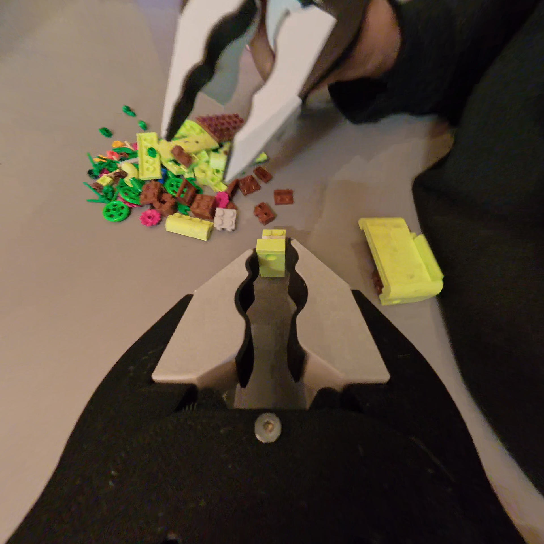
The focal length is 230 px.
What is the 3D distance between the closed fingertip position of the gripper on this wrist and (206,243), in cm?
5.8

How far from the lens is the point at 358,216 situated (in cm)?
20.1

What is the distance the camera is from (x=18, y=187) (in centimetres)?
18.2

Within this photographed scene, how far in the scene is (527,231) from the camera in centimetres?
15.0

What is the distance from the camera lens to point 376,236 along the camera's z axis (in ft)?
0.537

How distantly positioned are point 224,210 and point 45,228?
134 millimetres

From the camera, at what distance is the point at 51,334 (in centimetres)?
14.6

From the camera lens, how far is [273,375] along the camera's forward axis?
0.149 meters

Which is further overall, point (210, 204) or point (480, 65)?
point (480, 65)

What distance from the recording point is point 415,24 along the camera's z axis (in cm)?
18.2

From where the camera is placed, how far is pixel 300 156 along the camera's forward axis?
0.220m

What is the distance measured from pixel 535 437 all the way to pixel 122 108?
386 millimetres

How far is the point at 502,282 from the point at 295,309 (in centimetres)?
13.5

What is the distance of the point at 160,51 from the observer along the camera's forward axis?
258 mm

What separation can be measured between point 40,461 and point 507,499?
0.266m

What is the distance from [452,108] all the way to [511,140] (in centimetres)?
13.3

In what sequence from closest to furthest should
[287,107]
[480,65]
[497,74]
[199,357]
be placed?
[199,357] < [287,107] < [497,74] < [480,65]

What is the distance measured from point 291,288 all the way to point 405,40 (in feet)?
0.757

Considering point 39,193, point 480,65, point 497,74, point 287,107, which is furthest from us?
point 480,65

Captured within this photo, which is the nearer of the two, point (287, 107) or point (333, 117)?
point (287, 107)

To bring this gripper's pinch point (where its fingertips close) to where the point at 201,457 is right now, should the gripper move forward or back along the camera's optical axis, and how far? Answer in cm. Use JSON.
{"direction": "back", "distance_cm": 10.7}

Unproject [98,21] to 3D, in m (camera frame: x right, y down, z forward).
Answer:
(-0.203, -0.294, 0.268)

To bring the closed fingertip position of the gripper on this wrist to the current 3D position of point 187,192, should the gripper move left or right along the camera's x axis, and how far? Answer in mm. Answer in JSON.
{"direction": "left", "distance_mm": 68}

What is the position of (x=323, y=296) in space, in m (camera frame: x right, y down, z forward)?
(0.021, 0.010, 0.093)

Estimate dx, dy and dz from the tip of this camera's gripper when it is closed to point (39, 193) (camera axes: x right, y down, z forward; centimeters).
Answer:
(-18.5, -4.8, 2.9)

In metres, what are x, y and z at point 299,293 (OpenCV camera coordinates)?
(0.012, 0.010, 0.101)

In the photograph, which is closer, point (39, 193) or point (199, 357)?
point (199, 357)
